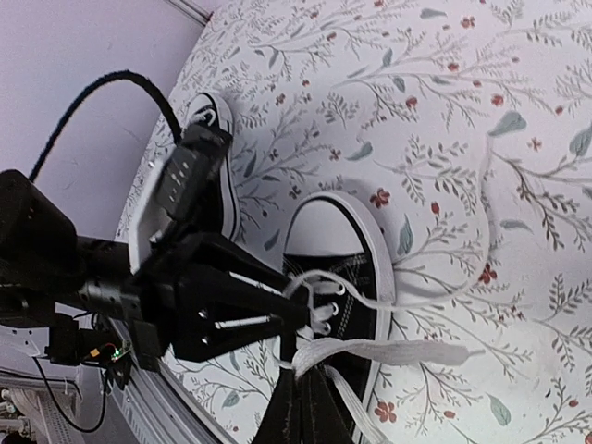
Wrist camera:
<question>which is deeper the spot at pixel (x=476, y=355) or the spot at pixel (x=305, y=128)
Tell me briefly.</question>
<answer>Farther: the spot at pixel (x=305, y=128)</answer>
<question>Can you estimate how far the spot at pixel (x=476, y=355) is from the spot at pixel (x=305, y=128)? Tell me briefly.</question>
<answer>Just about 26.7 centimeters.</answer>
<question>what's the gap in depth from the spot at pixel (x=148, y=339) to the spot at pixel (x=302, y=275)
Tell me briefly.</question>
<answer>Just about 6.5 centimeters.</answer>
<question>Distance, the spot at pixel (x=519, y=41) to the spot at pixel (x=92, y=254)? Tell me briefly.</question>
<answer>It's about 38.2 centimeters.</answer>
<question>Depth reading at the spot at pixel (x=92, y=254)? Tell me briefly.</question>
<answer>Close to 18.7 centimeters.</answer>
<question>From the camera's point of view, which is nearer: the spot at pixel (x=129, y=323) or the spot at pixel (x=519, y=41)? Tell me briefly.</question>
<answer>That would be the spot at pixel (x=129, y=323).</answer>
<question>What is the distance between the spot at pixel (x=148, y=339) and the spot at pixel (x=302, y=275), measured point to point? Tell me briefly.</question>
<answer>I get 11.2 centimeters.</answer>
